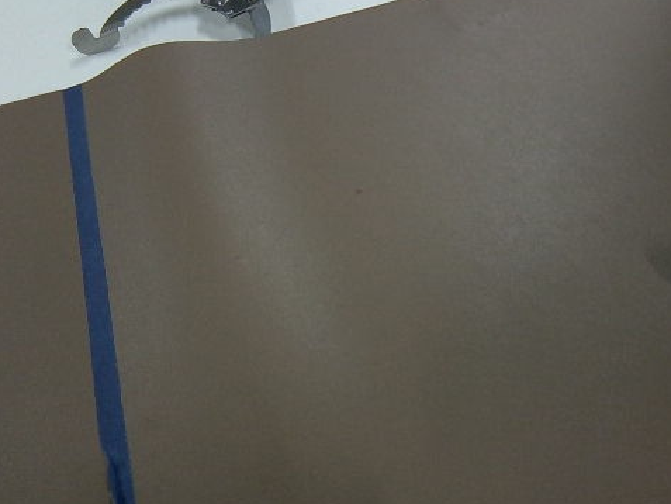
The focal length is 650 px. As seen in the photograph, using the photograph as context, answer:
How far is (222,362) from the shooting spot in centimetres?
26.4

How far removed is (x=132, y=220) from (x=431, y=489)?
0.577 ft

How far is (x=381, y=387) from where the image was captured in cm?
25.1

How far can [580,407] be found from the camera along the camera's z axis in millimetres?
238

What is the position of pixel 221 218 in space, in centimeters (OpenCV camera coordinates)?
(-5.1, -1.5, 29.9)

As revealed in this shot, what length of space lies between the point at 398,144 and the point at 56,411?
185 mm

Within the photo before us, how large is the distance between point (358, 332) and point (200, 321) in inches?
2.58

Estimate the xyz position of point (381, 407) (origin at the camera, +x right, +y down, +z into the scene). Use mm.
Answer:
(18, 59, 247)

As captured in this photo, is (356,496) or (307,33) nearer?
(356,496)

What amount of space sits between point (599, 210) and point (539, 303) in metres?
0.054

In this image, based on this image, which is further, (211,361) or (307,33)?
(307,33)

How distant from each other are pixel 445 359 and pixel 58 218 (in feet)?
0.616

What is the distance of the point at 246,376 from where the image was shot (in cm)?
26.0

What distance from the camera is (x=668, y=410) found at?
23.3 cm

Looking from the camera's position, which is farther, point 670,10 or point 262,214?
point 670,10

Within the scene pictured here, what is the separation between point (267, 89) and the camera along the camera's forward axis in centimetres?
33.7

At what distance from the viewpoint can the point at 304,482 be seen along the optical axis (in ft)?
0.777

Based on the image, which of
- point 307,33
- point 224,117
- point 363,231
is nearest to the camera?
point 363,231

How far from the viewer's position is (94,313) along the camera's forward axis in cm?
28.1

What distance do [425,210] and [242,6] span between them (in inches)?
11.43

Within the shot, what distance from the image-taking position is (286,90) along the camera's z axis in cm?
33.5

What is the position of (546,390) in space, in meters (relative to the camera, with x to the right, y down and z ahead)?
(0.079, 0.052, 0.242)

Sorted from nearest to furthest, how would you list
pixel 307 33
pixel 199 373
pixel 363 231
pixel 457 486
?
pixel 457 486, pixel 199 373, pixel 363 231, pixel 307 33
